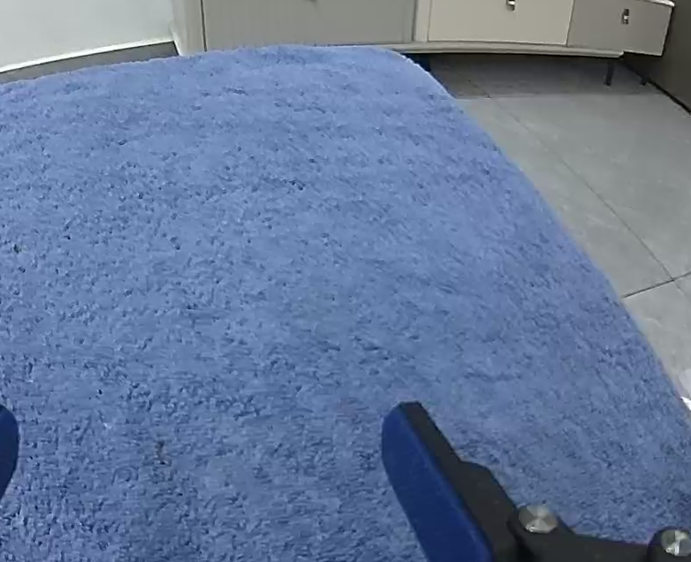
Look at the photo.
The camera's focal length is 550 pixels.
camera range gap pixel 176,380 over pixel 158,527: 4.1 cm.
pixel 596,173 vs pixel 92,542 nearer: Pixel 92,542.
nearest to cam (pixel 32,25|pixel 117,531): Pixel 117,531.
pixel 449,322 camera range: 23.1 cm.
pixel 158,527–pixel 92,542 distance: 2.2 cm.
